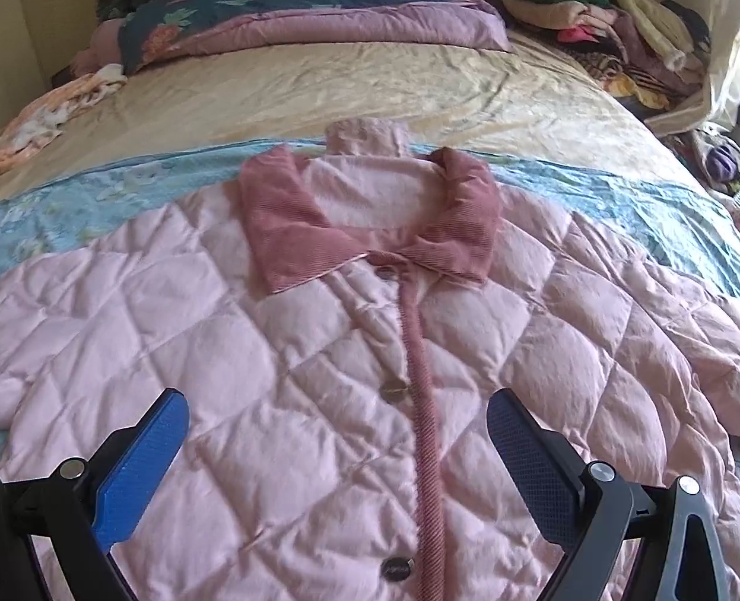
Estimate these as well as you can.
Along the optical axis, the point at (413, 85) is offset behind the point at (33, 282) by 0.37 metres.
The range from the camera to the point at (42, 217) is 0.34 metres.
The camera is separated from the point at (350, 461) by 0.18 metres.
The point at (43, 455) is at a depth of 0.14 metres.
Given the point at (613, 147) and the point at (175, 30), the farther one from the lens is the point at (175, 30).
